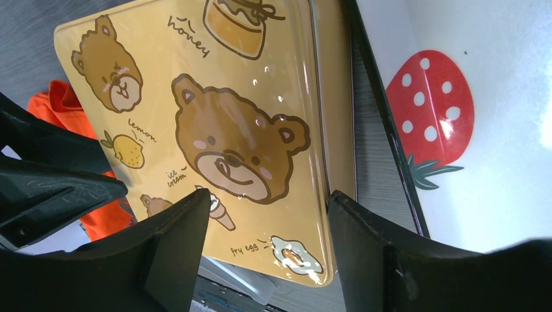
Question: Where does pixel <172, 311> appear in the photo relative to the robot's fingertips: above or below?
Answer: below

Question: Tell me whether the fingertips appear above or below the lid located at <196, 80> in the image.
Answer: below

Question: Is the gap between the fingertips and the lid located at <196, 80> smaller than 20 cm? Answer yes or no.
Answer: yes

